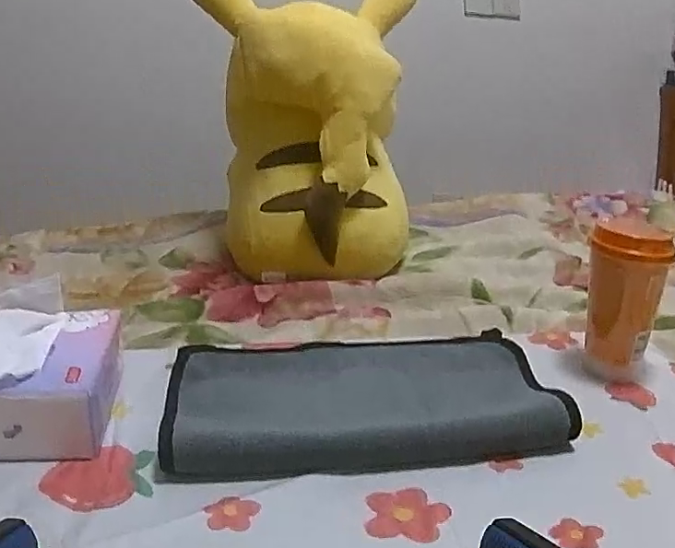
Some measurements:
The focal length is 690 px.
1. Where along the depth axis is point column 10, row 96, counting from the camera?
159.2cm.
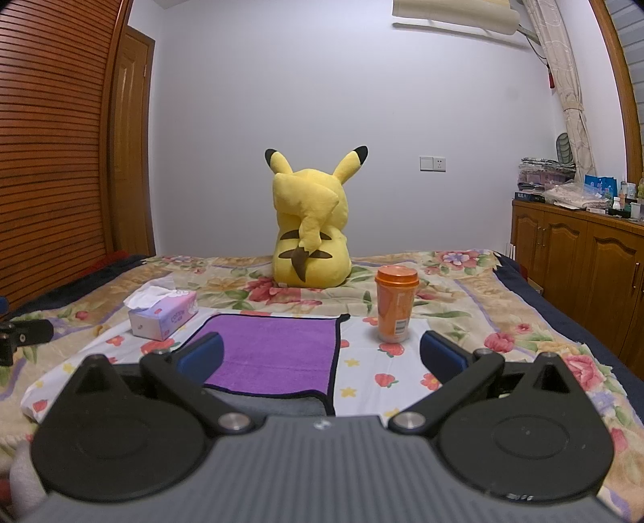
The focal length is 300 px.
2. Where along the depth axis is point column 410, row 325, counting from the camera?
59.1cm.
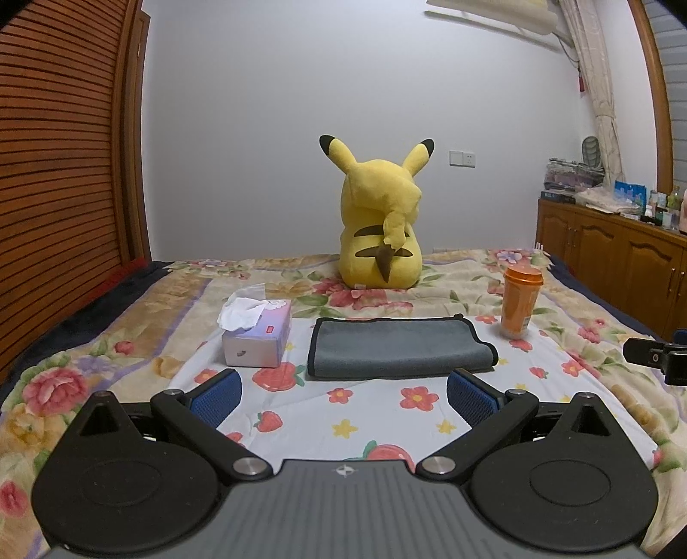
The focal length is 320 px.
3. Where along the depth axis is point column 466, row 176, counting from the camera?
169.6cm.
